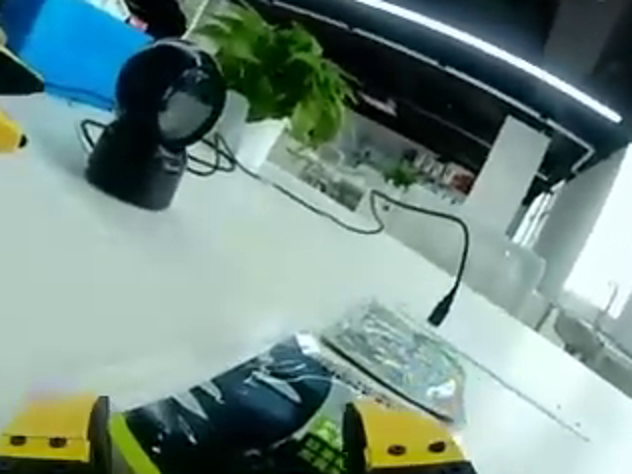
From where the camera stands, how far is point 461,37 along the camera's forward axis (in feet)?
11.818

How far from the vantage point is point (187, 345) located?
0.616 ft

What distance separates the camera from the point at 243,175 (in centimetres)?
73.3

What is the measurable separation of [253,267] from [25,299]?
205 millimetres

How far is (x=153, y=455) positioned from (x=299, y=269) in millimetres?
293

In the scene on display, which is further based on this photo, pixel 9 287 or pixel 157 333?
pixel 157 333

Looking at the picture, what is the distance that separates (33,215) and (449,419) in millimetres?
289

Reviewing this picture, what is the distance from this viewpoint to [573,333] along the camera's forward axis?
1.805 m

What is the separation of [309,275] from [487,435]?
0.706ft

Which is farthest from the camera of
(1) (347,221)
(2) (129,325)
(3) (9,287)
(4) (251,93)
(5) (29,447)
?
(1) (347,221)

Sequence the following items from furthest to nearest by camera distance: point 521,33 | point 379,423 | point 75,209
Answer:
point 521,33
point 75,209
point 379,423

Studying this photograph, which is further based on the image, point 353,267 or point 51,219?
point 353,267

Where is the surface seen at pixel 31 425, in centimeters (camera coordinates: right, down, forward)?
(-6.3, 4.6, 7.5)

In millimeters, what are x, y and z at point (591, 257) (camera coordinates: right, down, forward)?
(2443, 224, 3176)

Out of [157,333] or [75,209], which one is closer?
[157,333]

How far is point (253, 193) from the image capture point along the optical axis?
62.7cm

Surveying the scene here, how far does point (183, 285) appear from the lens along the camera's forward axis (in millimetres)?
243

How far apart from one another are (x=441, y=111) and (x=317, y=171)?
2.299 meters

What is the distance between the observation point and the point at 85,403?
0.088 m

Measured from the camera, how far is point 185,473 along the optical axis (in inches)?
4.25

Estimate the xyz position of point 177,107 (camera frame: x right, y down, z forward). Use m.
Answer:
(-0.105, -0.100, 0.302)

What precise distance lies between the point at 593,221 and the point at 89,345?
445.7 centimetres

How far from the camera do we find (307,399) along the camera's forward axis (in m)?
0.180
